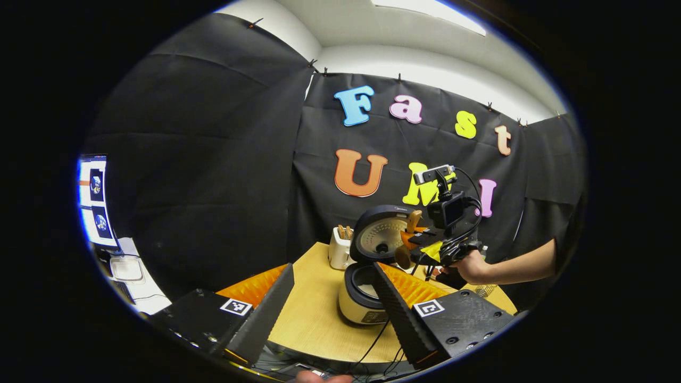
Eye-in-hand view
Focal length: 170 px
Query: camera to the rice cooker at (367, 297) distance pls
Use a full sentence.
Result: From the viewpoint of this photo, the rice cooker at (367, 297) is 340 millimeters away.
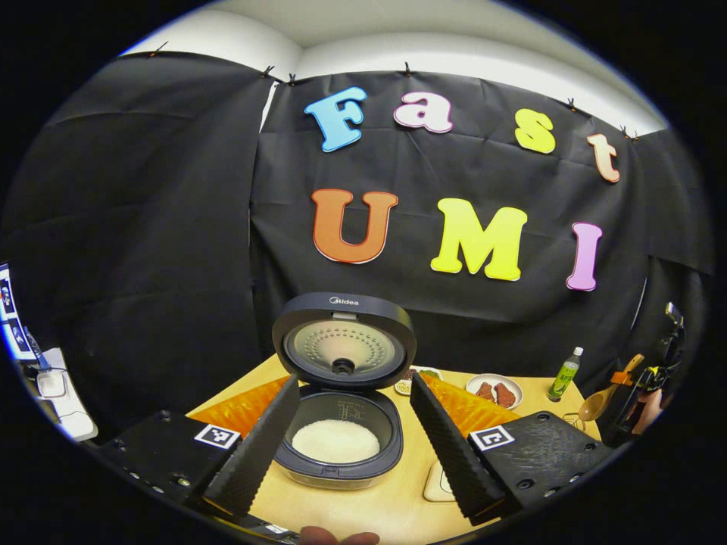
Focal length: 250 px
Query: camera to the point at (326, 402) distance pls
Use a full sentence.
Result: From the viewpoint of this photo, the point at (326, 402) is 396 millimeters away.
